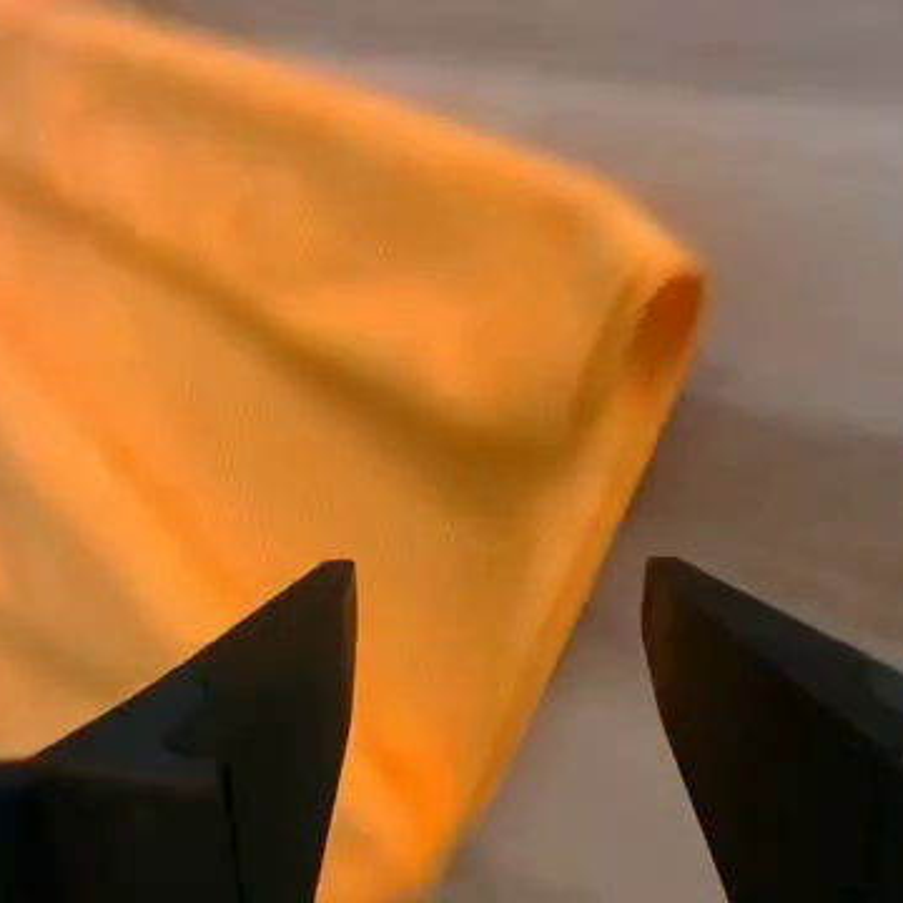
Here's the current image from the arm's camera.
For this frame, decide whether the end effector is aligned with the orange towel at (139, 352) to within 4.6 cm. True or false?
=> False
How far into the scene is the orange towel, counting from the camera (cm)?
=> 21.2
